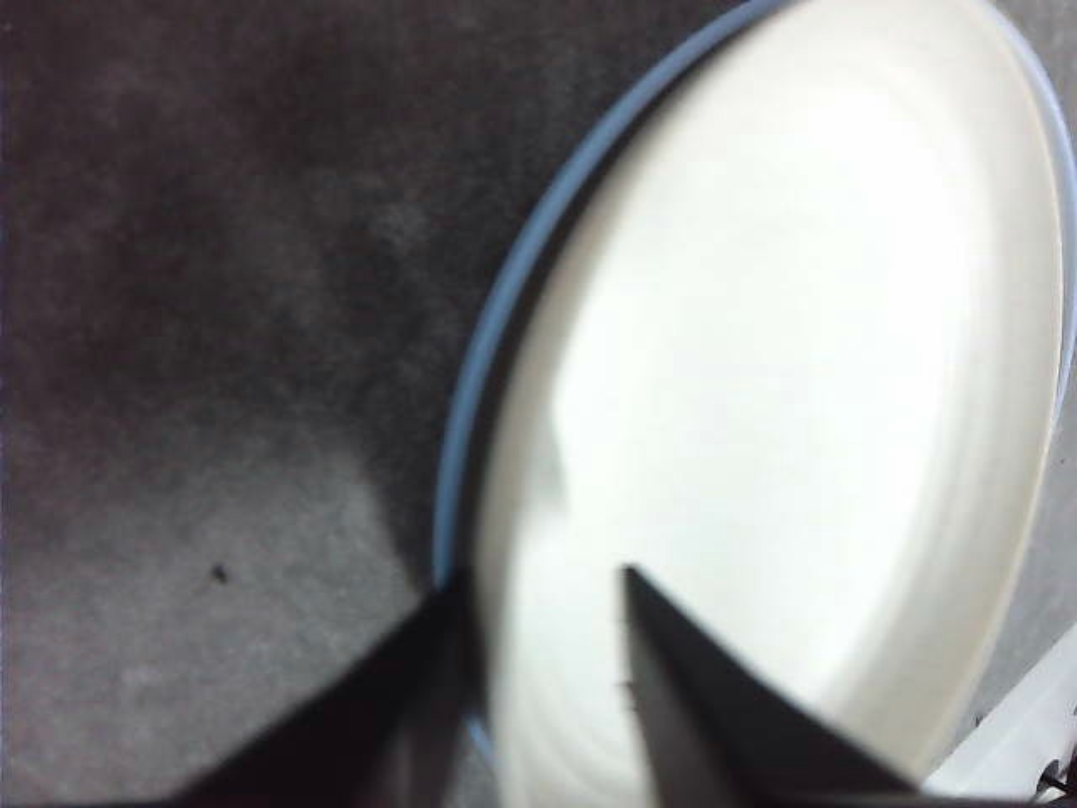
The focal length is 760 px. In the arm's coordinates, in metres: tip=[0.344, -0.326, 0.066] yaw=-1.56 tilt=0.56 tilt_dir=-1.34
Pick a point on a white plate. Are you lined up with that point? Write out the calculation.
White plate: at (793, 371)
Where the gripper would land: (478, 528)
Gap right in the image ≈ 0.081 m
Gap up in the image ≈ 0.022 m
Image right, in the arm's axes = (cos(yaw), sin(yaw)) = (cos(-1.56), sin(-1.56)) = (0.011, -1.000)
Image up, in the arm's axes = (-sin(yaw), cos(yaw)) = (1.000, 0.011)
Move = gap right × image right + gap up × image up = 0.081 × (0.011, -1.000) + 0.022 × (1.000, 0.011) = (0.023, -0.081) m
Target = tip + move = (0.344, -0.326) + (0.023, -0.081) = (0.367, -0.407) m
Distance to move = √(0.023² + (-0.081)²) = 0.084 m
Lined up (within 0.02 m)? 0.084 ≥ 0.02, so no
